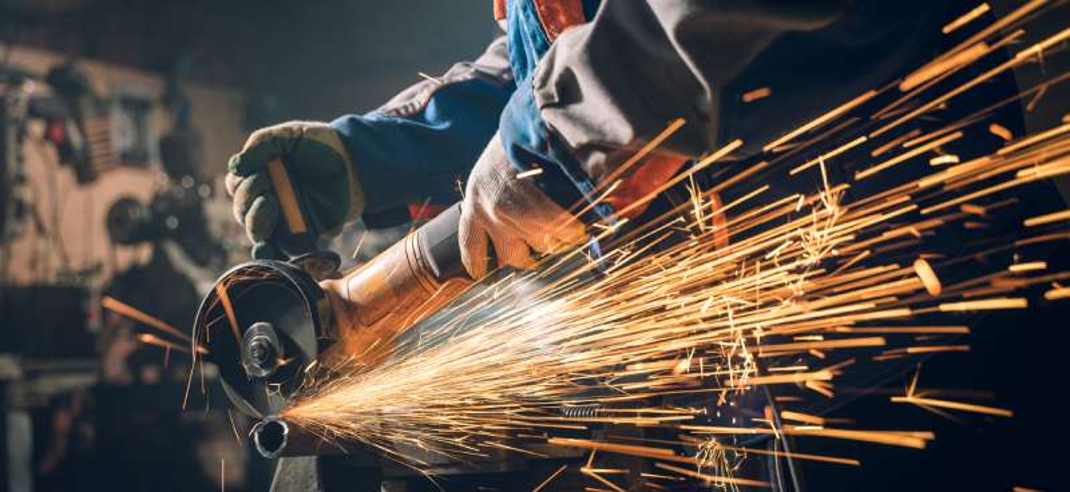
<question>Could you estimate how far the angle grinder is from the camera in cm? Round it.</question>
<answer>approx. 83 cm</answer>
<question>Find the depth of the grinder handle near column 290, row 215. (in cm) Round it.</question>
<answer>approx. 99 cm</answer>
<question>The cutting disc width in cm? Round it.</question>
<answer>approx. 13 cm</answer>
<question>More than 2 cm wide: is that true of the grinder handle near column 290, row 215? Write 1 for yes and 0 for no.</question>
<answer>1</answer>
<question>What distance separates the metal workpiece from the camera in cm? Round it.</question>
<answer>approx. 75 cm</answer>
